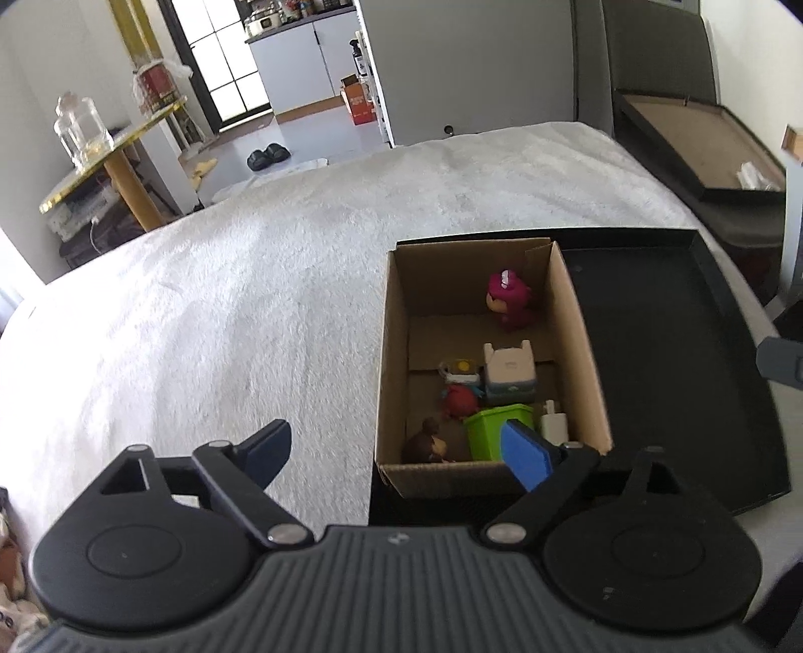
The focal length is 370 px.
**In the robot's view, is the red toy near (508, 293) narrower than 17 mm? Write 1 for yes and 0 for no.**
0

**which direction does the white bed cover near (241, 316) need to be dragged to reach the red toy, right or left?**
right

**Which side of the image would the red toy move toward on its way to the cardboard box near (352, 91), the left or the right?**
left

